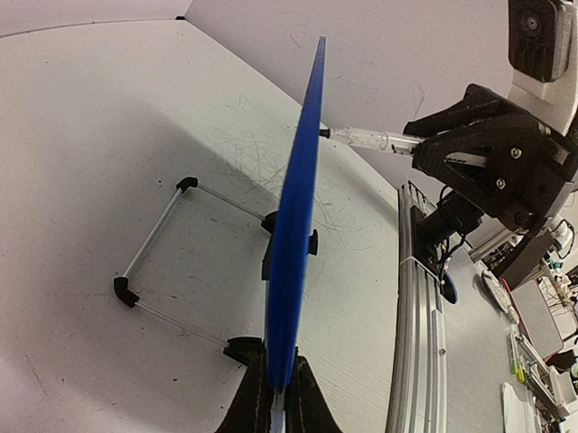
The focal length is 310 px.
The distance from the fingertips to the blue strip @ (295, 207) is 7 cm.
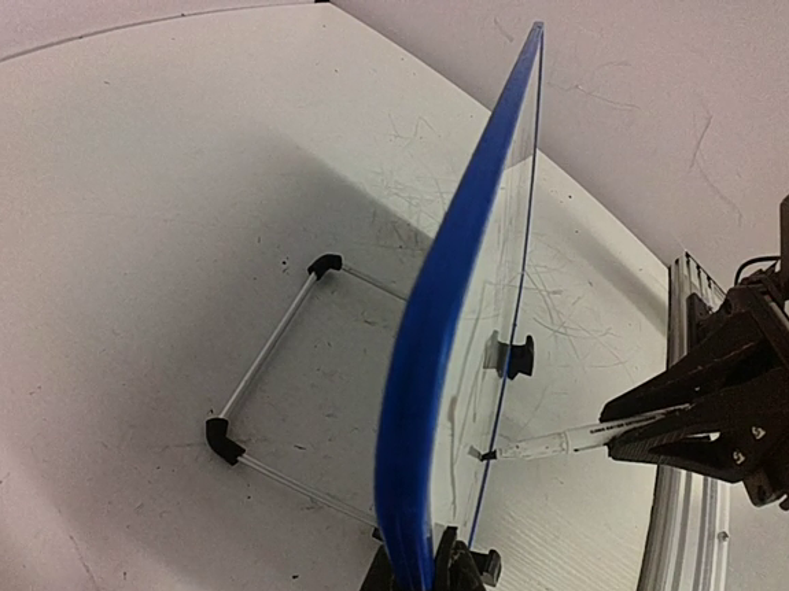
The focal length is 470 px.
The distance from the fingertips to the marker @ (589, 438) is 10 cm.
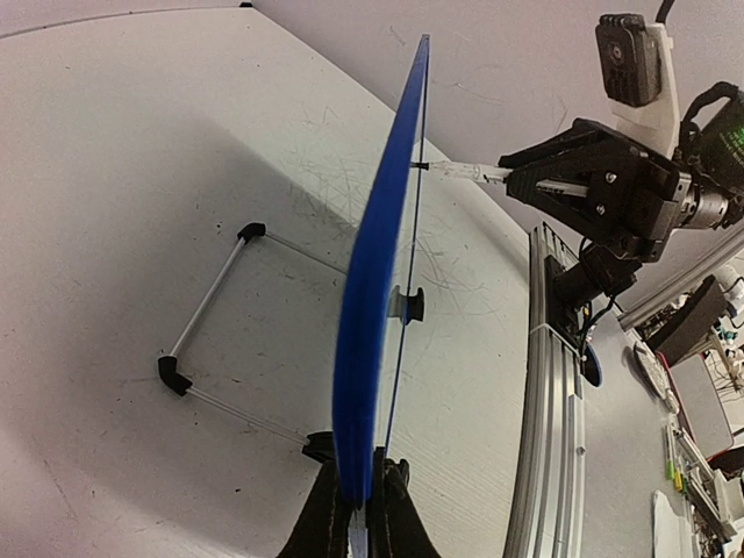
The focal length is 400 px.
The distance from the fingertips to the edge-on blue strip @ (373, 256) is 7 cm.
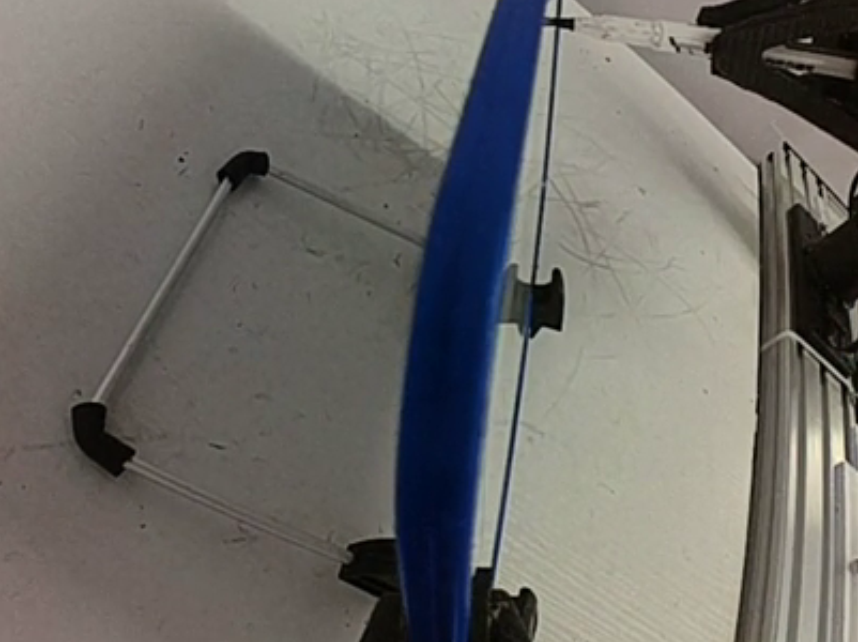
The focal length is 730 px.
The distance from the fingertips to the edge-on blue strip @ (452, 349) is 6 cm.
